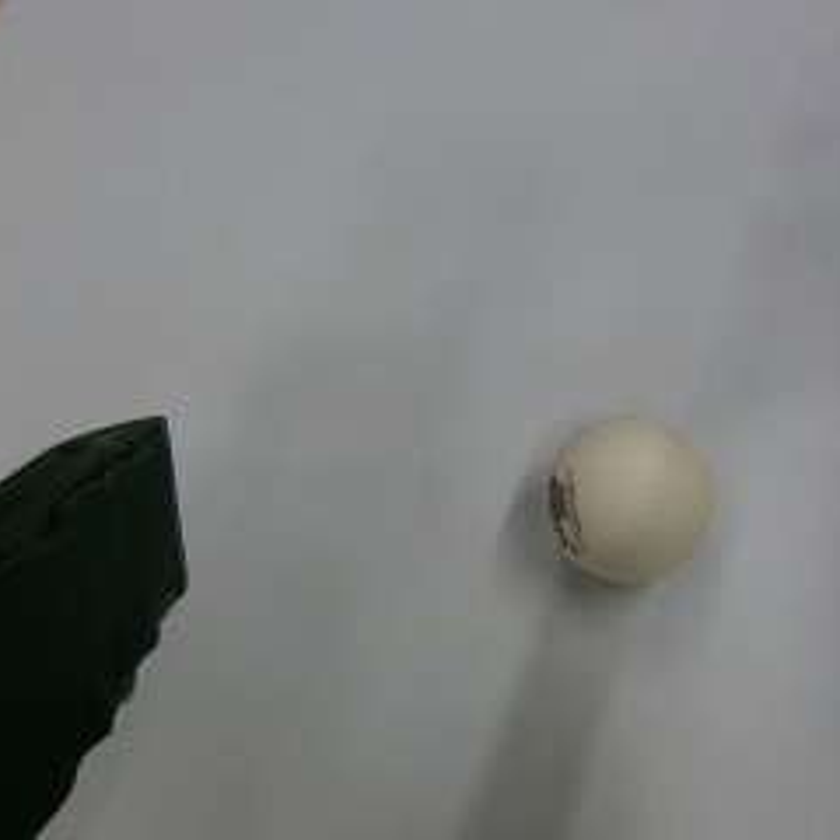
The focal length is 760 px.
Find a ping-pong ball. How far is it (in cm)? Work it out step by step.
Location: (628, 474)
Opposite edges: (631, 418), (631, 582)
Size in the image = 582 - 418 = 164 px
Physical size ≈ 3.8 cm
Depth = focal length × physical size / size in the image = 760 × 3.8 / 164 = 17.6 cm
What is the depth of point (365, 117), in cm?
27.5
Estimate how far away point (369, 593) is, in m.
0.195
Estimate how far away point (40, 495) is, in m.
0.070
